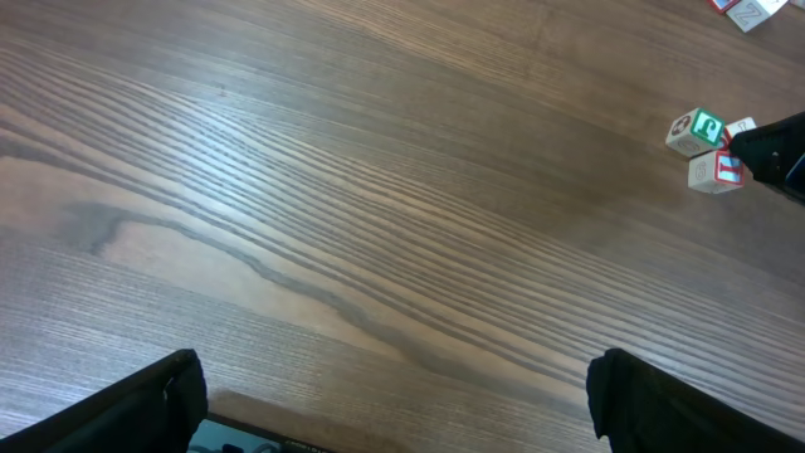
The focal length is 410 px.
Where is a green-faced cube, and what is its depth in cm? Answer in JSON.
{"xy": [697, 127], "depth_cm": 36.7}
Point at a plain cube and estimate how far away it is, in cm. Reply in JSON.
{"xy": [717, 167], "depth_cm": 36.1}
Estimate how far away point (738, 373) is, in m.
0.36
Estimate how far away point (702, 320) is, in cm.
36.6
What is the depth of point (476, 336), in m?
0.34
